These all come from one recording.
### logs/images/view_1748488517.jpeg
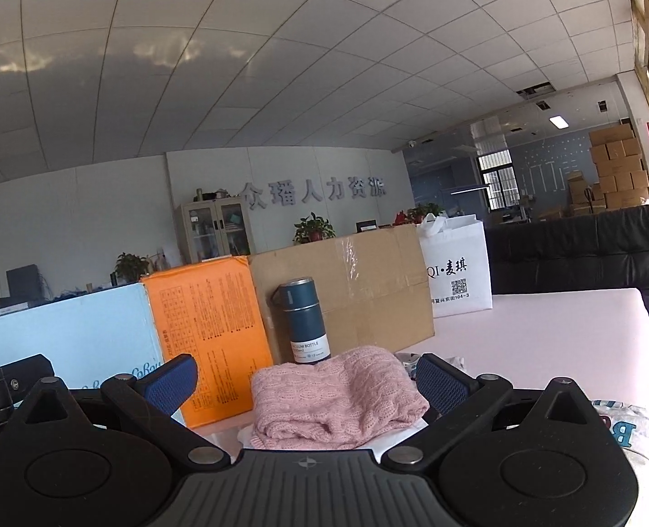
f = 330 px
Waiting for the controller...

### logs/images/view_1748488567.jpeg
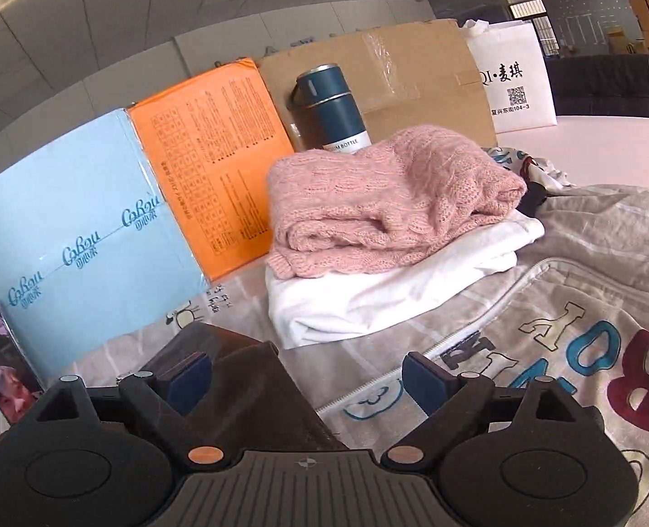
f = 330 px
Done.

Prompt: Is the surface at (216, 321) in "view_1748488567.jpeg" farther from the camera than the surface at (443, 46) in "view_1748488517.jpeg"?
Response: No

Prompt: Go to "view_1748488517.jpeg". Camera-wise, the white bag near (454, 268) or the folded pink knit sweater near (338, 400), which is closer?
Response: folded pink knit sweater

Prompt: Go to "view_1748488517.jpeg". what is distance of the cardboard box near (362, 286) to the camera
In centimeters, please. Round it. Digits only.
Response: 74

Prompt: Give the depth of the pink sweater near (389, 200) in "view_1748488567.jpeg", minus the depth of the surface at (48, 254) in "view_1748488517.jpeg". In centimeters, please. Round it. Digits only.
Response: -263

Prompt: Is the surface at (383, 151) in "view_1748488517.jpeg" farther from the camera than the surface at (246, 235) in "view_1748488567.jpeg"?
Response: Yes

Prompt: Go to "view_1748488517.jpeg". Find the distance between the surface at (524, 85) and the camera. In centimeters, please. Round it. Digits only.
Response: 346

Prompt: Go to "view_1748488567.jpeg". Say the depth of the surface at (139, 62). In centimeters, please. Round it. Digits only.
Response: 301

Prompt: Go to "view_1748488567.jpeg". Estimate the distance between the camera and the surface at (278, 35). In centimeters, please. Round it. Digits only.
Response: 363

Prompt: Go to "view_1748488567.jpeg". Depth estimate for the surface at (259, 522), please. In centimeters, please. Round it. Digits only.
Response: 4

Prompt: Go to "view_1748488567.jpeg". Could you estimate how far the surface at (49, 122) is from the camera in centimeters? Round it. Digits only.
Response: 263

